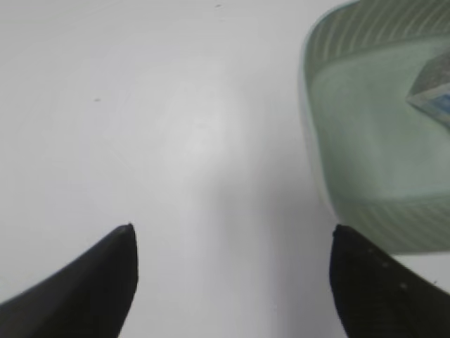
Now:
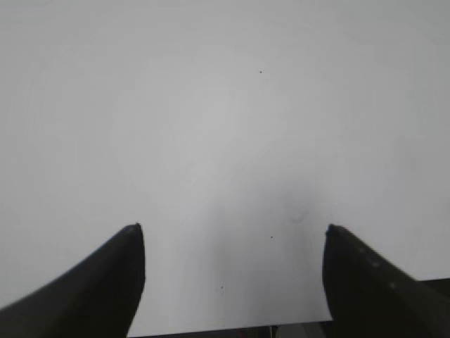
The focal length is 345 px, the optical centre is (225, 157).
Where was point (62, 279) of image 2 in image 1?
on the gripper
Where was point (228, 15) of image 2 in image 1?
hidden
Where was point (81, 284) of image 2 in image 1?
on the gripper
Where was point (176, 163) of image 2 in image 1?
out of view
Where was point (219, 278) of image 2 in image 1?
out of view
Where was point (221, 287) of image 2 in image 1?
out of view
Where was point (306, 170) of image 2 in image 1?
out of view
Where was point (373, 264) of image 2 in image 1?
on the gripper
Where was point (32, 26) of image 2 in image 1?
out of view
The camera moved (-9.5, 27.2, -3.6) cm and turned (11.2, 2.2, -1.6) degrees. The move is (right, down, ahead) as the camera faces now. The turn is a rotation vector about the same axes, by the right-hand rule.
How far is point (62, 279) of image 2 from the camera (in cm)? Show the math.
In image 1: it moves with the camera, so can't triangulate
Depth ≈ 8.4 cm
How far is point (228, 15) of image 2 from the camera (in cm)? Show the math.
In image 1: hidden, so can't triangulate
Depth ≈ 30.6 cm
